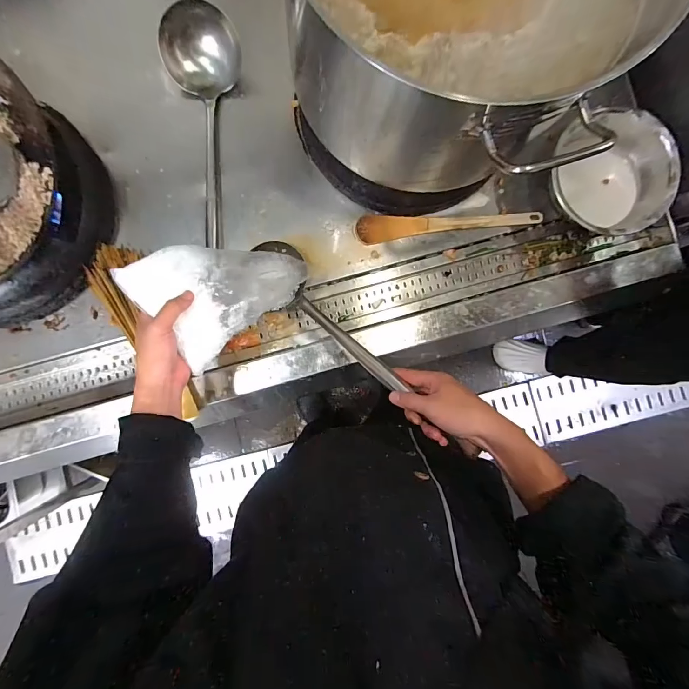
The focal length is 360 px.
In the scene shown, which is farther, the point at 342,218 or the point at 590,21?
the point at 342,218

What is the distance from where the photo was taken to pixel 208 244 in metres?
0.613

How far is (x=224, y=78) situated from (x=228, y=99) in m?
0.031

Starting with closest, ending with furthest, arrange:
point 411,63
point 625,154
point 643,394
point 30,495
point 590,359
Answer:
point 411,63
point 625,154
point 30,495
point 590,359
point 643,394

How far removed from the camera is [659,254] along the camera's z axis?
25.94 inches

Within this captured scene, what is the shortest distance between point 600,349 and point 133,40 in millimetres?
1424

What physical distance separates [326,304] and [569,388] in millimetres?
1195

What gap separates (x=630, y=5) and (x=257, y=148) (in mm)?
525

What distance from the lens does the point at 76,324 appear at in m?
0.619

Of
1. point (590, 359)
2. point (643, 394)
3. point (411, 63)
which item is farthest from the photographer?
point (643, 394)

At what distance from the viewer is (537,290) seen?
64.0cm

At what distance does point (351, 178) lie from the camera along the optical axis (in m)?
0.601

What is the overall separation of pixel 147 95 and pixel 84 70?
12.8cm

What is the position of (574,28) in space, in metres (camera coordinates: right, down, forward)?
(0.250, -0.345, 0.402)

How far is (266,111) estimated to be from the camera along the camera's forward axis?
63.9 cm

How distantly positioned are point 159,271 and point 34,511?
1.094 metres

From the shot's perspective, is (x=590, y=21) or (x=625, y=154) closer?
(x=590, y=21)

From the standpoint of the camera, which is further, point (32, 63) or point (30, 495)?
point (30, 495)

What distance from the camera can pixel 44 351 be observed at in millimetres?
621

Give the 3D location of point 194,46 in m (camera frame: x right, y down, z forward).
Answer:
(-0.255, -0.504, 0.587)

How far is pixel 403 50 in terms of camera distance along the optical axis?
15.32 inches

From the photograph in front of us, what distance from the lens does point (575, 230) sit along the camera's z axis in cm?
69.9

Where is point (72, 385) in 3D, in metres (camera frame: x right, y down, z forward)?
(-0.498, 0.074, 0.637)
